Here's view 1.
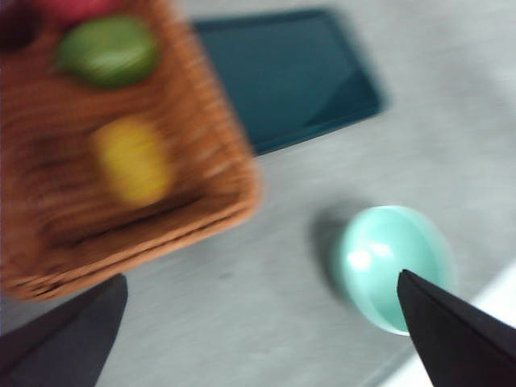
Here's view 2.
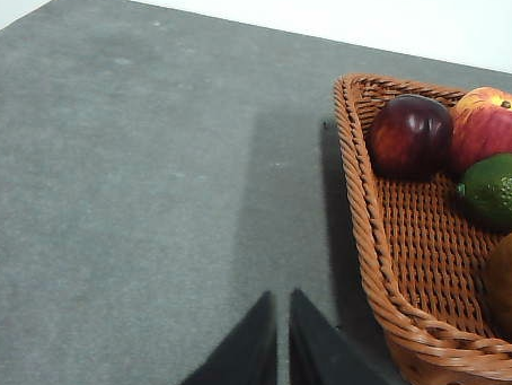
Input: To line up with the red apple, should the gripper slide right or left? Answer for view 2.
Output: Right
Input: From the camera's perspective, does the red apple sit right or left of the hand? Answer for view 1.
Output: Left
